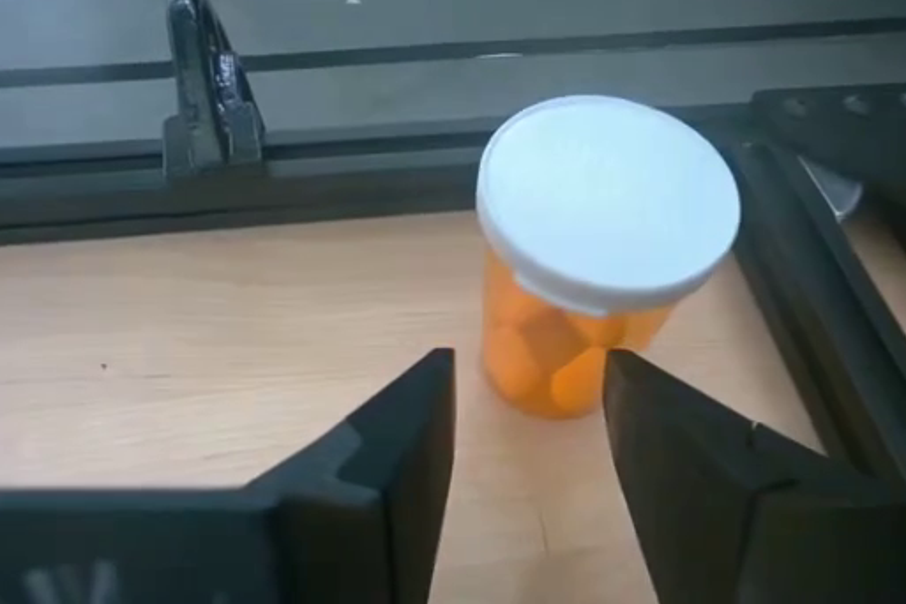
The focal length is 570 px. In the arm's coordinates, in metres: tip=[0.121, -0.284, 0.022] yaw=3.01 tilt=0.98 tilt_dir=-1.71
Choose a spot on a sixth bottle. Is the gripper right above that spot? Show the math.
Sixth bottle: pixel (604, 255)
Where the gripper would land: (520, 453)
Gap right in the image ≈ 0.010 m
Gap up in the image ≈ 0.010 m
Image right, in the arm's axes = (cos(yaw), sin(yaw)) = (cos(3.01), sin(3.01)) = (-0.991, 0.131)
Image up, in the arm's axes = (-sin(yaw), cos(yaw)) = (-0.131, -0.991)
Move = gap right × image right + gap up × image up = 0.010 × (-0.991, 0.131) + 0.010 × (-0.131, -0.991) = (-0.011, -0.009) m
New position = tip + move = (0.121, -0.284) + (-0.011, -0.009) = (0.110, -0.293) m
Length of the move = √((-0.011)² + (-0.009)²) = 0.014 m
Lined up (within 0.02 m)? 0.014 < 0.02, so yes
